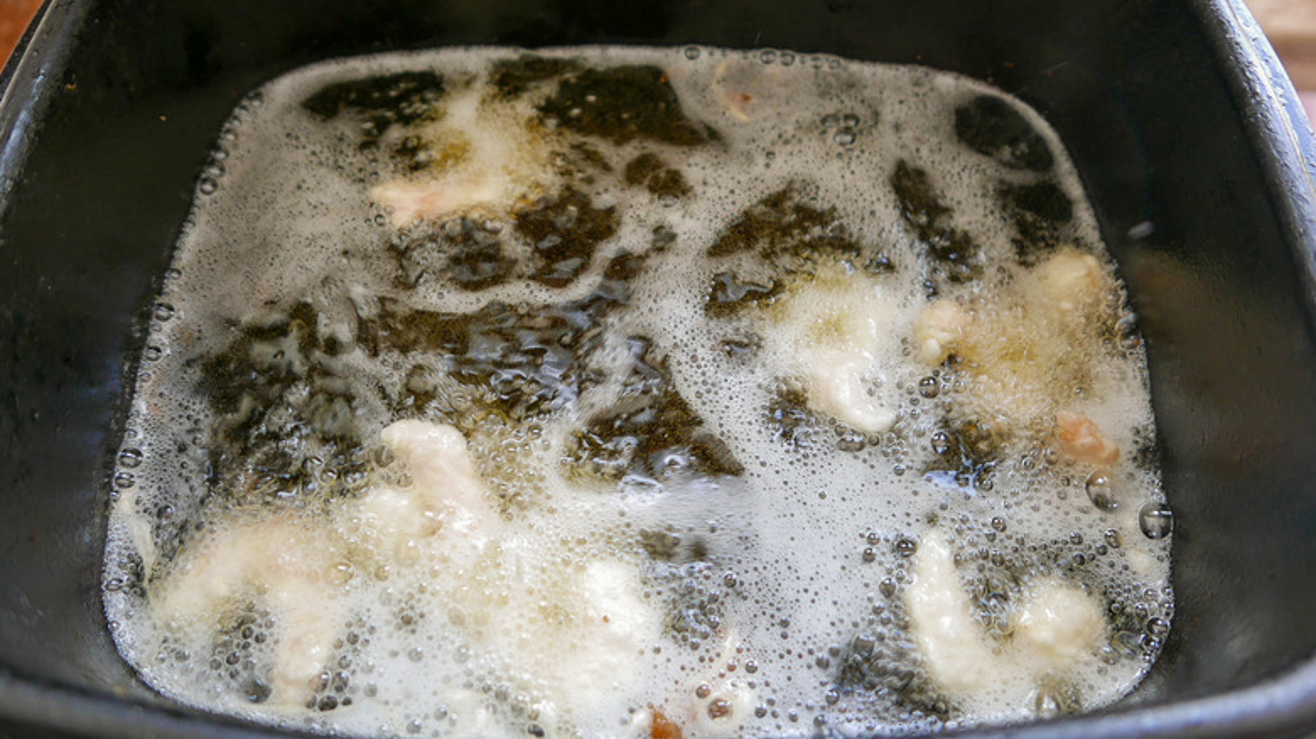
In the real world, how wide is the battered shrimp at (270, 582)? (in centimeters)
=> Approximately 4.3 centimeters
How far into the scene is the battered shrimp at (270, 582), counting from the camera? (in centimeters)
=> Approximately 32.1 centimeters
